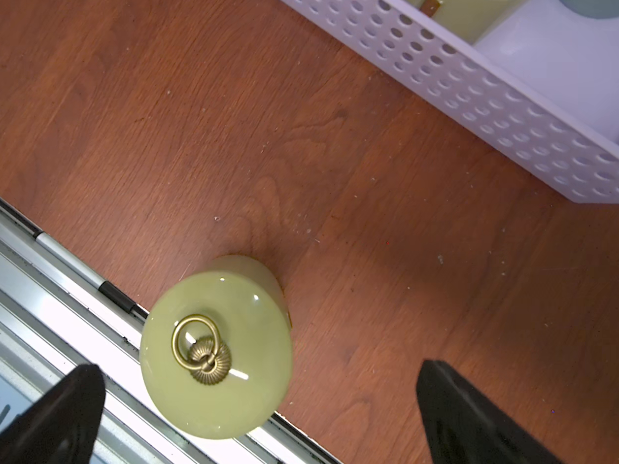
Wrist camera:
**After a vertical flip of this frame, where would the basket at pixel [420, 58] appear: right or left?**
Right

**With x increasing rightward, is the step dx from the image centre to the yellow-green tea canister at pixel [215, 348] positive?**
No

